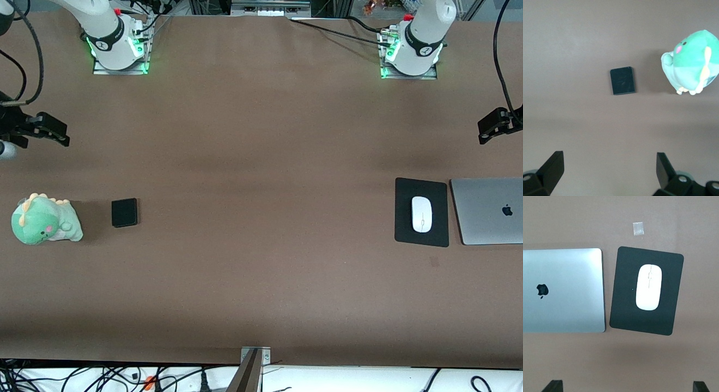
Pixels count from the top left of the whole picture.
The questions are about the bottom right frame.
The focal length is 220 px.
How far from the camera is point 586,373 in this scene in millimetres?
593

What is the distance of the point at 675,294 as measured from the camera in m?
0.538

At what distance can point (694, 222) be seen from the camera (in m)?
0.514

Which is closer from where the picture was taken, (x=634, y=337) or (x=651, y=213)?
(x=651, y=213)

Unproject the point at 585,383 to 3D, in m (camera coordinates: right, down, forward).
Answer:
(-0.096, 0.243, 0.597)

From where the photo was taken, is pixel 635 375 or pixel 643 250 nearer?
pixel 643 250

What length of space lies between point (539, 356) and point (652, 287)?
0.355 meters

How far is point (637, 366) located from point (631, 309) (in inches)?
6.01

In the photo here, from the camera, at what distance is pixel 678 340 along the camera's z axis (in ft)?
1.800

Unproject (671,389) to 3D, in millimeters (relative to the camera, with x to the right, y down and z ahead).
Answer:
(135, 254, 565)

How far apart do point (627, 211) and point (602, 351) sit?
0.358m

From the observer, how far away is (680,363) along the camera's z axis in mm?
554

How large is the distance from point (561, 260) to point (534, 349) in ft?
0.819

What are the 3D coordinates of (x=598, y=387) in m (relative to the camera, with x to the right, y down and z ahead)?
(-0.059, 0.252, 0.592)

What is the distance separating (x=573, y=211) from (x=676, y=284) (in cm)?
30.5

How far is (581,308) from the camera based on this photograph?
565 millimetres

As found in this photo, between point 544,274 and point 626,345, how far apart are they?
0.893 feet

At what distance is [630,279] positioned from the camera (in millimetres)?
550

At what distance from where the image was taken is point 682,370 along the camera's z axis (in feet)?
1.823

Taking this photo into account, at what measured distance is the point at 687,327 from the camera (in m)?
0.542
